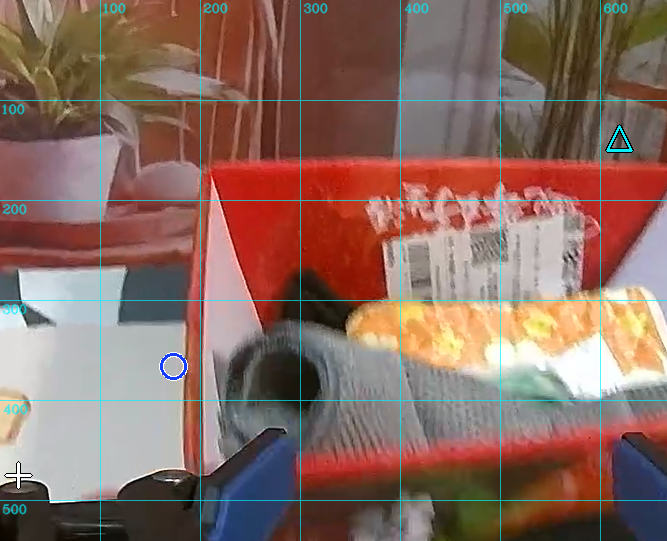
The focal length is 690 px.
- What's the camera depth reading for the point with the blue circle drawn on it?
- I'd estimate 43.9 cm.
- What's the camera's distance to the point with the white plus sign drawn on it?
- Close to 34.9 cm.
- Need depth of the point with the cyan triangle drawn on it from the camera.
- The depth is 66.7 cm.
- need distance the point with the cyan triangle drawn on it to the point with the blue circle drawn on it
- ~50.0 cm
